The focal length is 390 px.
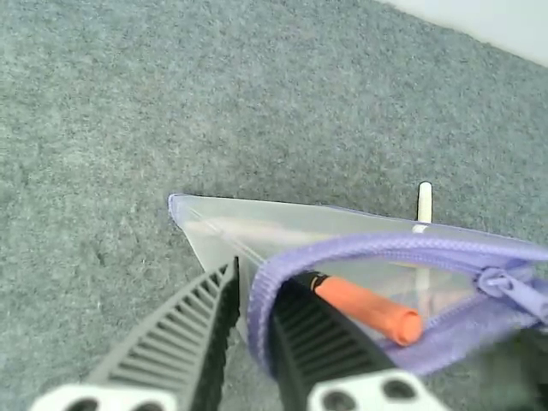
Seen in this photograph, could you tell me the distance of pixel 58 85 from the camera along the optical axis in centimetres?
29.8

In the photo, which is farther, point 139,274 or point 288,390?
point 139,274

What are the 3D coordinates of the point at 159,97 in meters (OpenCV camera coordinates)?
(-0.095, -0.090, 0.323)

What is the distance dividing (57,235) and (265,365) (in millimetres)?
220

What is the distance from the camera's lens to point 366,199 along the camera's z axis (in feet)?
1.206

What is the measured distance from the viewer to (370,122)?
15.48 inches

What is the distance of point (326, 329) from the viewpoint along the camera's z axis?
0.097m

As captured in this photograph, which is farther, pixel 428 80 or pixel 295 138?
pixel 428 80

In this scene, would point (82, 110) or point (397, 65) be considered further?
point (397, 65)

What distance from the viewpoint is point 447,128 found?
0.426 meters

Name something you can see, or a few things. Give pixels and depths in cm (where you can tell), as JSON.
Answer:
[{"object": "orange marker", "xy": [368, 303]}, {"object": "white pen", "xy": [424, 199], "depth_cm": 38.3}]

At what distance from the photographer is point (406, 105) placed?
41.6 centimetres

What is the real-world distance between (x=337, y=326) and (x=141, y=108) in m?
0.273

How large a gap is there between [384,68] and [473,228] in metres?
0.194

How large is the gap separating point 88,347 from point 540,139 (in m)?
0.531

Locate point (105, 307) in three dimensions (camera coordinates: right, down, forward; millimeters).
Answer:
(-117, 71, 270)

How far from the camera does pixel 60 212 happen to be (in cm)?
27.6

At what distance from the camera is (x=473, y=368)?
359 mm
